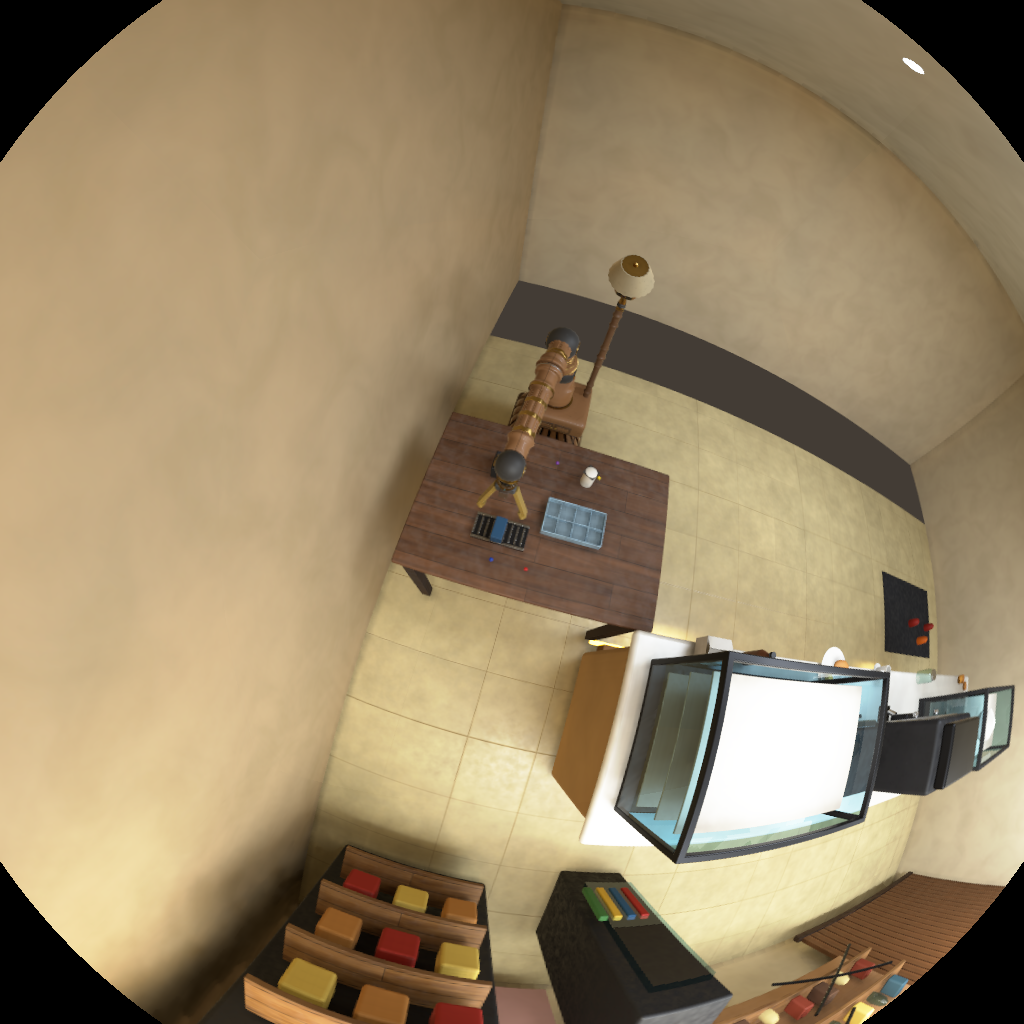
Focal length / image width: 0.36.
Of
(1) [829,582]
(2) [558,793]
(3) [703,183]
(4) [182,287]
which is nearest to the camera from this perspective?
(4) [182,287]

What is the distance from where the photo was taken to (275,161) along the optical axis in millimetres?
437

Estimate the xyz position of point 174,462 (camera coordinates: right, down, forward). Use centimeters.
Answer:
(-71.0, -10.4, 55.4)

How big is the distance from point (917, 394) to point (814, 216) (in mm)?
3037

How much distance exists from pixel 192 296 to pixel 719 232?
13.270 feet

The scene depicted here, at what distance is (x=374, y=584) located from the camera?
215.9 cm

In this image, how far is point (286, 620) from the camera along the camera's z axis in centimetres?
118.7

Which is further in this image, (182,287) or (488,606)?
(488,606)

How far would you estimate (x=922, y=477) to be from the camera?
3369 mm

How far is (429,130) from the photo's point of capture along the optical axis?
87.0 cm

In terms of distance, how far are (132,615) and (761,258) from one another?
4778mm

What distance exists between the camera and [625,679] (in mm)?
1329

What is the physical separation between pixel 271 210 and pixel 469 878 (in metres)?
3.248

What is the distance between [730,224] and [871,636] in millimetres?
4392

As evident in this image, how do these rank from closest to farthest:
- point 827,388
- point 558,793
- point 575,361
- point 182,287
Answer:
point 182,287 < point 575,361 < point 558,793 < point 827,388

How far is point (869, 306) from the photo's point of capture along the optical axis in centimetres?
227.8

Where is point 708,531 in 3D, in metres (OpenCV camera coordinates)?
(1.581, 0.157, 2.721)

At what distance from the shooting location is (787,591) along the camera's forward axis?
8.468 ft

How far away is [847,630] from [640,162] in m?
4.792

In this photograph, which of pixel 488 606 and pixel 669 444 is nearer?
pixel 488 606

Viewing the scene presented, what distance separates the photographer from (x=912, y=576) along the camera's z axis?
2823 millimetres

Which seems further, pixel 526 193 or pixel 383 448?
pixel 526 193

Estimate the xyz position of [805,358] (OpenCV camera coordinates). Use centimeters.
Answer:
(358.9, -187.7, 330.5)
